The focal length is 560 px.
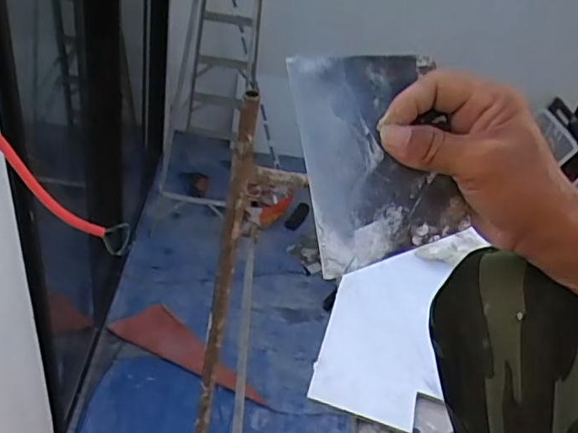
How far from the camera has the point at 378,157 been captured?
362 millimetres

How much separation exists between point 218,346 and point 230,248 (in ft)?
1.257

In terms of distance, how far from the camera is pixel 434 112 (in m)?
0.364

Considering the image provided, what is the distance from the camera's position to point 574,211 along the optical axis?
0.334m

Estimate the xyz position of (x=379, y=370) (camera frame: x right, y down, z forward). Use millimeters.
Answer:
(128, 220, 815)

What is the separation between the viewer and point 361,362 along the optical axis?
2.673 feet

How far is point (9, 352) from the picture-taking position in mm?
1760

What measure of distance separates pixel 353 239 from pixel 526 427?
0.539 feet

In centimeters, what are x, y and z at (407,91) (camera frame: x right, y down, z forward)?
(7.3, -7.7, 35.3)

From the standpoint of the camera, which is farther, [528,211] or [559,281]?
[559,281]

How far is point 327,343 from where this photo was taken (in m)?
0.822

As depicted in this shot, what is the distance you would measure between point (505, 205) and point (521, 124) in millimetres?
48

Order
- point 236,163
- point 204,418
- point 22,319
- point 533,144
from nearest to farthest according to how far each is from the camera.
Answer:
point 533,144, point 236,163, point 22,319, point 204,418

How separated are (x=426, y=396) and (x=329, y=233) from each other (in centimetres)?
54.7

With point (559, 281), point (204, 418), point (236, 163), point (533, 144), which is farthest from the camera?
point (204, 418)

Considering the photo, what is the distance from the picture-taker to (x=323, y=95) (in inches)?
14.44

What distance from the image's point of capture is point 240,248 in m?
1.402

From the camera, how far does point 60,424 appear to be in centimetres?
253.9

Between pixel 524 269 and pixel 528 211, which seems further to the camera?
pixel 524 269

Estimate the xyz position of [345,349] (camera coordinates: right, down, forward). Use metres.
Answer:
(0.081, 0.192, 0.820)

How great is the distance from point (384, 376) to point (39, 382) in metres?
1.522

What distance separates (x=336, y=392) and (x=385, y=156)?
1.649 ft

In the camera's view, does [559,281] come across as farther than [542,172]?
Yes
